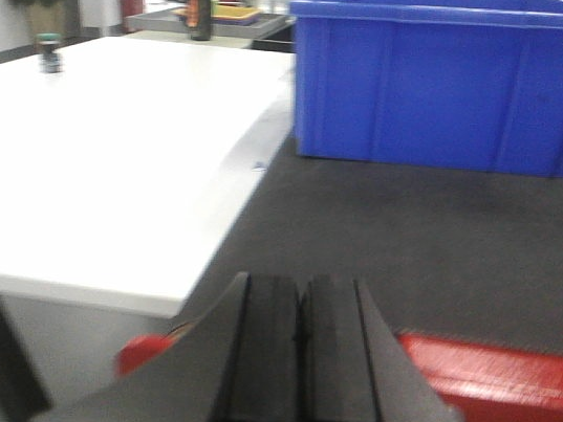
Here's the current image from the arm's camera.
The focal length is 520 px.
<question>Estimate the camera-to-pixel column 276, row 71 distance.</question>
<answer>Roughly 40.5 inches</answer>
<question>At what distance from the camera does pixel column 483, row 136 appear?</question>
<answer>Roughly 21.4 inches</answer>
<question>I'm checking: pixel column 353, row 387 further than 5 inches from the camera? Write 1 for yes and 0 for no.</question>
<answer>0</answer>
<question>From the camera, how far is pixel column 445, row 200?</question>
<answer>Roughly 19.9 inches</answer>
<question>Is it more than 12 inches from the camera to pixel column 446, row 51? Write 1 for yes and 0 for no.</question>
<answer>1</answer>
